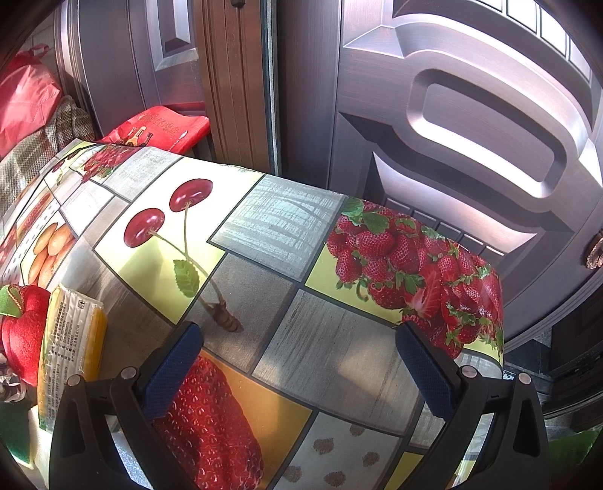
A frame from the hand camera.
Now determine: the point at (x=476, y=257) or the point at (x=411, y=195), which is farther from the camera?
The point at (x=411, y=195) lies farther out.
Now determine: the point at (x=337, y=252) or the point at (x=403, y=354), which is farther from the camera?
The point at (x=337, y=252) lies farther out.
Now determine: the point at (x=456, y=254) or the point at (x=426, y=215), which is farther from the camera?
The point at (x=426, y=215) lies farther out.
